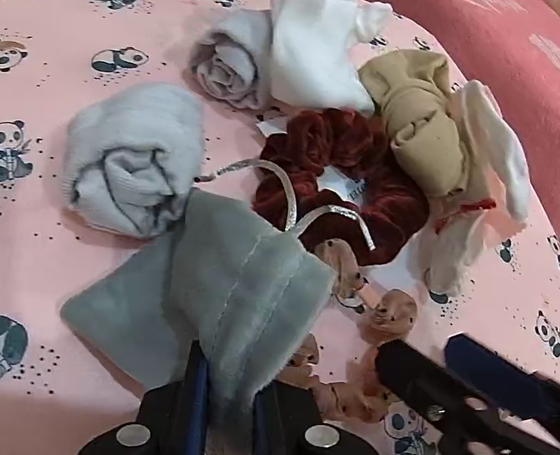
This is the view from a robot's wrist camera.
- Compute the norm of the vector from the surface at (374, 92) to the surface at (386, 358).
- Roughly 5.5 inches in a straight line.
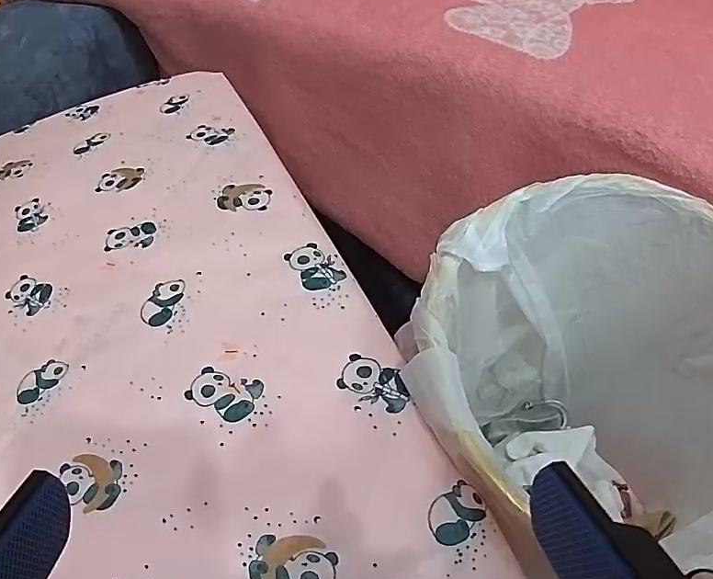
- Compute the norm of the vector from the surface at (496, 251) to the surface at (554, 275).
- Roughly 3.9 inches in a straight line.
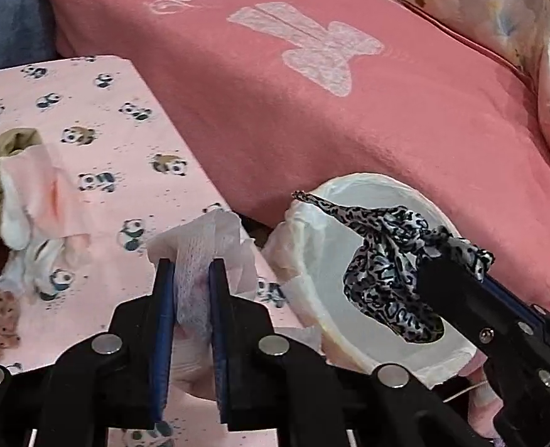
- Compute the norm of the vector from the surface at (142, 112) to the surface at (447, 118).
- Roughly 18.0 inches in a straight line.
